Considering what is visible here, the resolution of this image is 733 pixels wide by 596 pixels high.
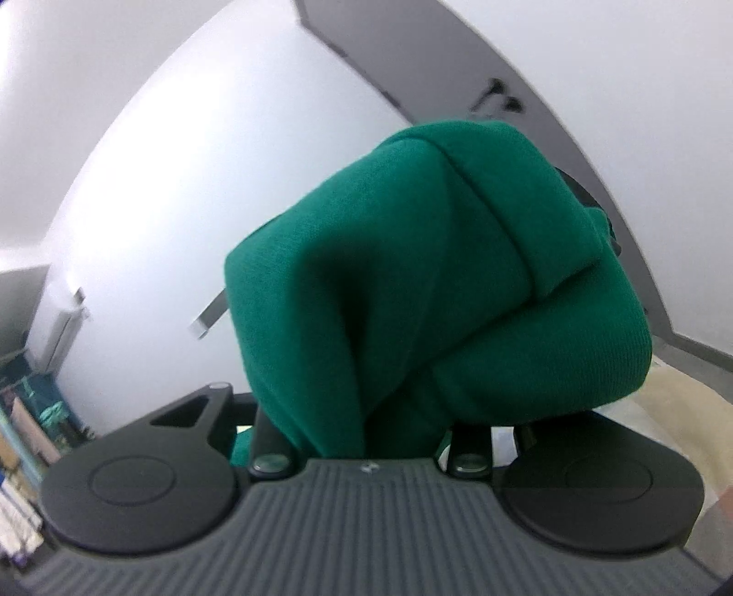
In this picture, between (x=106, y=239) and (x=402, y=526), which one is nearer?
(x=402, y=526)

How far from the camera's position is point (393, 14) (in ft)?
2.747

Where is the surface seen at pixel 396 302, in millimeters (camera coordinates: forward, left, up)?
(64, -4, -3)

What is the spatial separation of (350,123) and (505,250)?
1560 millimetres

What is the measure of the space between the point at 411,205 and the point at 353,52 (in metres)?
1.579

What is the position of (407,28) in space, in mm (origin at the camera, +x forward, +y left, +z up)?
(858, -111, 839)

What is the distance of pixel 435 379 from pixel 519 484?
0.095 ft

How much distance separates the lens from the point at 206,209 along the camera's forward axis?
147.3cm

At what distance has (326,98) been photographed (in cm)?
140.2

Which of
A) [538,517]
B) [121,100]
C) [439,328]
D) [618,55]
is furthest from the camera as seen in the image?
[121,100]

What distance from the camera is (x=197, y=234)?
149.0 centimetres

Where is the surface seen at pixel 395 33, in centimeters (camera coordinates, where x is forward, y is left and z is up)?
(92.6, -7.4, 87.5)

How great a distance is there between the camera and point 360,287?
62mm

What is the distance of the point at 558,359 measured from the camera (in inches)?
2.42

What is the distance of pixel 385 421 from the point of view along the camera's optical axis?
0.072m

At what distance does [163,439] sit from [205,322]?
1.705 metres

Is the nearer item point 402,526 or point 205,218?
point 402,526

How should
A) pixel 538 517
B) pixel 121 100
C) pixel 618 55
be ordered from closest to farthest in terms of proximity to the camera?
1. pixel 538 517
2. pixel 618 55
3. pixel 121 100

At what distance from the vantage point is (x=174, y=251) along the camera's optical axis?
149.5 centimetres

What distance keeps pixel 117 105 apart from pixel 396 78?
151.5 cm

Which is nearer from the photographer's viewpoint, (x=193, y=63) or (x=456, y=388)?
(x=456, y=388)

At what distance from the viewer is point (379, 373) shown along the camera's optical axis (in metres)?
0.067

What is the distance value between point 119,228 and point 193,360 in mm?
839
